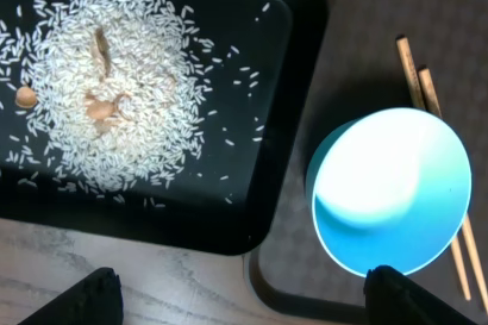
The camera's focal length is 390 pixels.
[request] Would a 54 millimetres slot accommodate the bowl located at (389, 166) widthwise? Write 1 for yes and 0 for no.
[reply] 0
